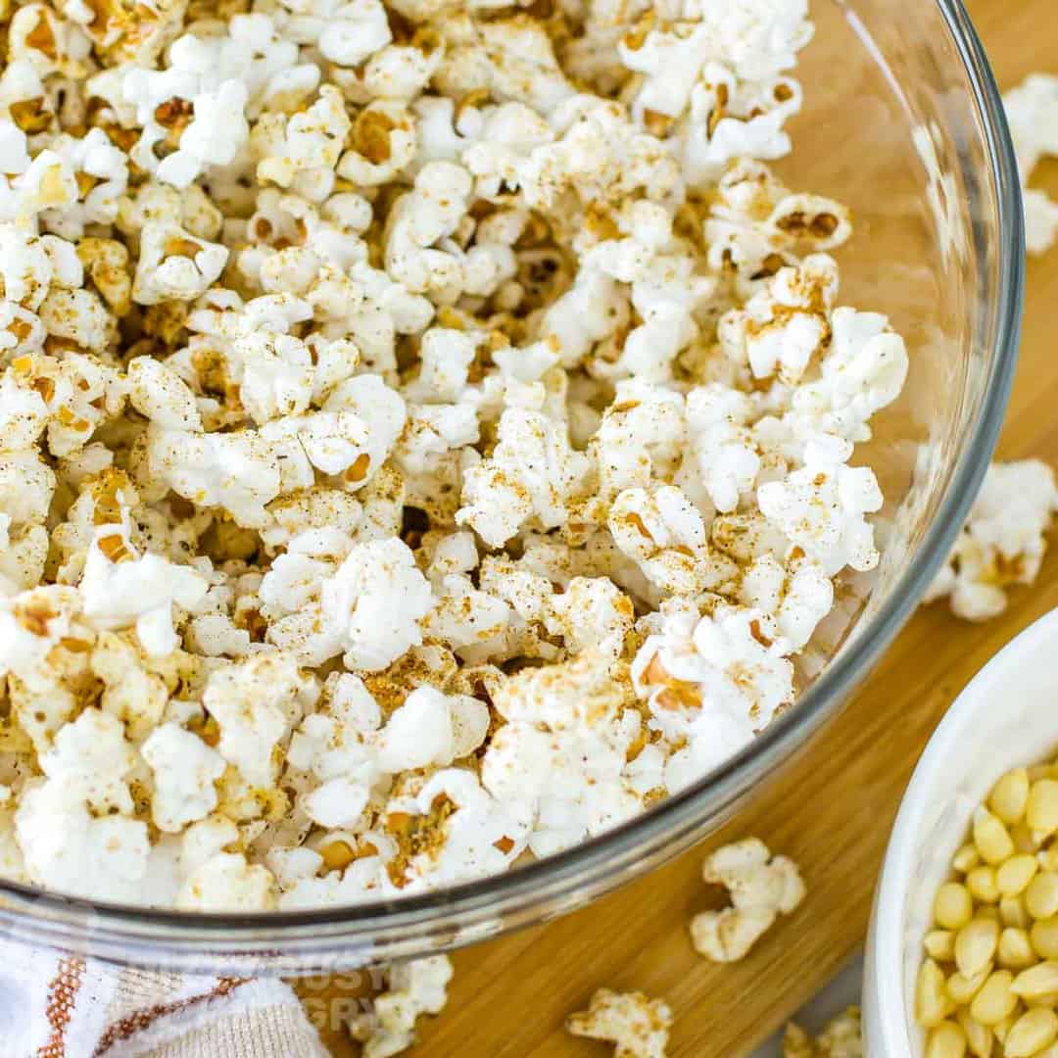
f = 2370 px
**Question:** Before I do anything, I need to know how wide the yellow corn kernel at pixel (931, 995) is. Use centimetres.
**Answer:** ~0.6 centimetres

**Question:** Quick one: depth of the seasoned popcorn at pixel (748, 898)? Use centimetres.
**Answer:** ~43.7 centimetres

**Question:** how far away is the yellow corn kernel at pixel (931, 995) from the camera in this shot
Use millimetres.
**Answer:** ~430 millimetres

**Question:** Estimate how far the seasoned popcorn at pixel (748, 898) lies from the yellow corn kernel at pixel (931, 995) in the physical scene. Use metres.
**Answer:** ~0.037 metres

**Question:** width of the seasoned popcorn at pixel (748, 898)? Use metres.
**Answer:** ~0.016 metres

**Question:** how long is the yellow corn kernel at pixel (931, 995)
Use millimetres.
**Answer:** ~12 millimetres

